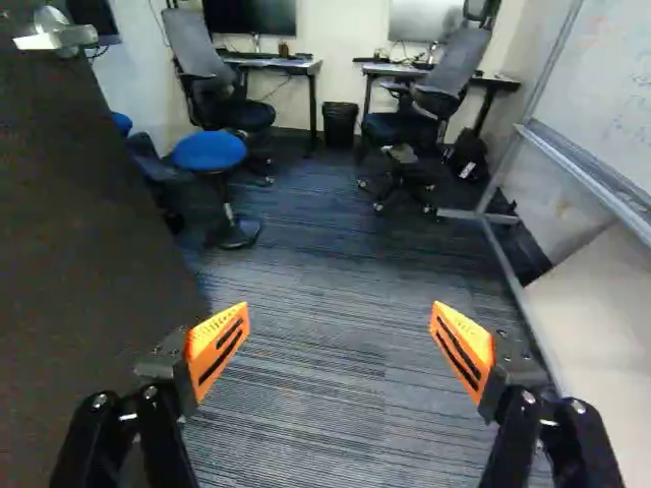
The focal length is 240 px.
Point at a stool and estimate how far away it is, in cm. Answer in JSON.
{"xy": [209, 153], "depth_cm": 111.2}
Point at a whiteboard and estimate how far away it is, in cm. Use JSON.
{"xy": [595, 101], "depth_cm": 83.7}
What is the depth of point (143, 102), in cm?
183.3
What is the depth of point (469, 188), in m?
2.125
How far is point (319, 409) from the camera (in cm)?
87.0
